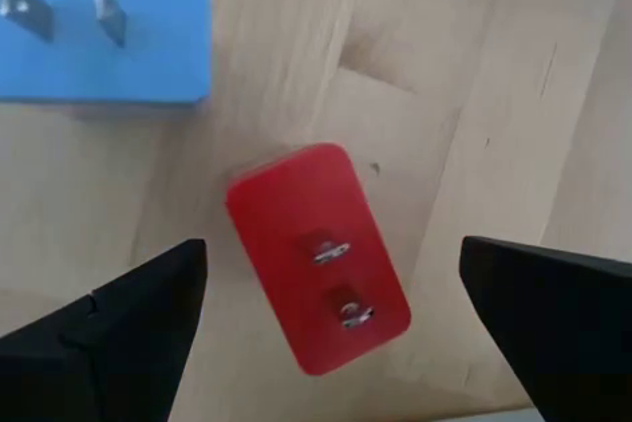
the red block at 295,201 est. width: 27 mm
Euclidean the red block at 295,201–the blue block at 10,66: 57 mm
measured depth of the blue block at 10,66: 76 mm
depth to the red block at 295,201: 88 mm
